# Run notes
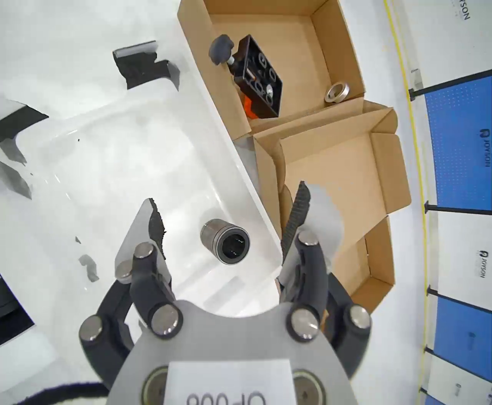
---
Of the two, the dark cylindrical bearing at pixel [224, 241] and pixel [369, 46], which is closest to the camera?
dark cylindrical bearing at pixel [224, 241]
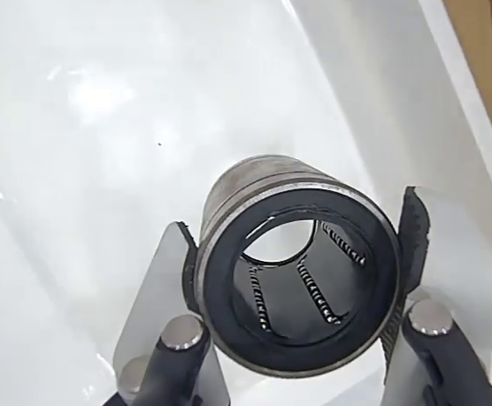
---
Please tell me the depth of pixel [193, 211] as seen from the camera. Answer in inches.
8.9
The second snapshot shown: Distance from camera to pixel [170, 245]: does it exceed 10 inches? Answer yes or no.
No.
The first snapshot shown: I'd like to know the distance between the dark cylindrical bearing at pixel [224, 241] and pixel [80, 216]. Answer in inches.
7.1
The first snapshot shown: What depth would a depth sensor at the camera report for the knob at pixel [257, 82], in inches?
9.9
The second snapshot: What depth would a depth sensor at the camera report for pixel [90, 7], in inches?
8.8
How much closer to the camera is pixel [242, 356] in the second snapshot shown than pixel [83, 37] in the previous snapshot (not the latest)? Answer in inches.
4.8
